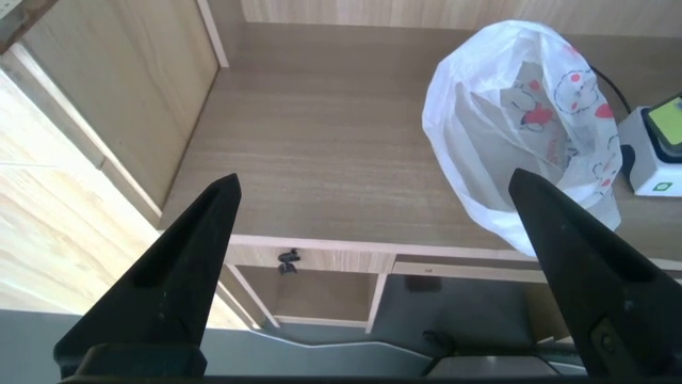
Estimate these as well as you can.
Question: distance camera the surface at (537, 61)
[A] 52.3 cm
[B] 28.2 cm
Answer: A

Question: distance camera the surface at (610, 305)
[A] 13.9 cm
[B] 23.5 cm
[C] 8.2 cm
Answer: C

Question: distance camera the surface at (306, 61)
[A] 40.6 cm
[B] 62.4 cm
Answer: B

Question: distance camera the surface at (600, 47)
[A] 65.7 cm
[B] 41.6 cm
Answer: A

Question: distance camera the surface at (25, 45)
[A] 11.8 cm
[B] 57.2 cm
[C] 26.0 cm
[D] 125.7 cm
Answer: C

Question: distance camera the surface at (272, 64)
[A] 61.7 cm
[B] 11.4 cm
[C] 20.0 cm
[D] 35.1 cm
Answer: A

